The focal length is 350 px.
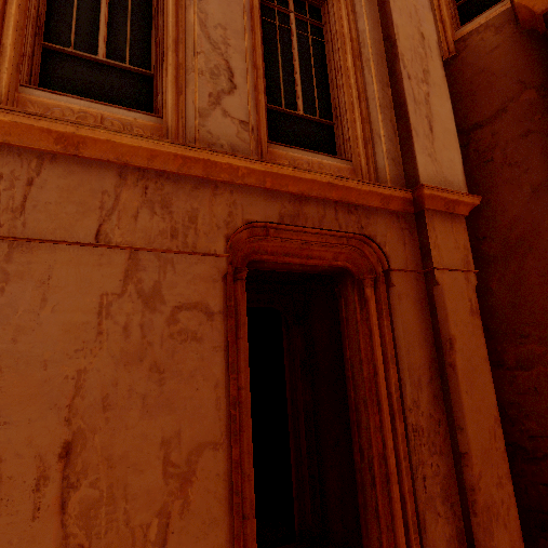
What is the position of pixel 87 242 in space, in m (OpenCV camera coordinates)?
(-1.41, -0.22, 2.67)

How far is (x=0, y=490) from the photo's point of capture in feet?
6.77

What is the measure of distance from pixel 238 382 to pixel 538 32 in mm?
6371

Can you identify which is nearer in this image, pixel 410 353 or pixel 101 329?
pixel 101 329

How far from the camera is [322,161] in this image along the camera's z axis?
4.19 m

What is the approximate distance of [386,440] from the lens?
334cm

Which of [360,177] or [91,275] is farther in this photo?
[360,177]

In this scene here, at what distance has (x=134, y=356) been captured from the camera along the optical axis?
8.44ft

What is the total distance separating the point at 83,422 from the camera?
91.7 inches

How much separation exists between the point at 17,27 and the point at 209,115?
1741 millimetres

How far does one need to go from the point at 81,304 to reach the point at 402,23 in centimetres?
521

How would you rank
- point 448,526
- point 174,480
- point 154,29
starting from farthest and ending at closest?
point 154,29 > point 448,526 > point 174,480

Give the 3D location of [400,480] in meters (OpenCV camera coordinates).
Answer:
(1.26, 2.06, 3.27)

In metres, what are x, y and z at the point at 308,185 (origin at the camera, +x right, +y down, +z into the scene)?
(0.36, -0.89, 3.59)

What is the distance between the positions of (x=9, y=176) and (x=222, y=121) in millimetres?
1832

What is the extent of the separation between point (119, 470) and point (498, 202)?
5.63 metres

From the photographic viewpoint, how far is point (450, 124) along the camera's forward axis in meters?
4.59

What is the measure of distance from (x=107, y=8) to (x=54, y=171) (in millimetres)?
2257

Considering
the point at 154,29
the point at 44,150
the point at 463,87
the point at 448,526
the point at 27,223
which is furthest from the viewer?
the point at 463,87

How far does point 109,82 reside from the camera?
12.0ft

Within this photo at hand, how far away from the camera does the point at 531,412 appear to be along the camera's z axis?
4.27 metres

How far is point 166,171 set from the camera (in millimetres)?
3095

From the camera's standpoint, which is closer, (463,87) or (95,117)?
(95,117)
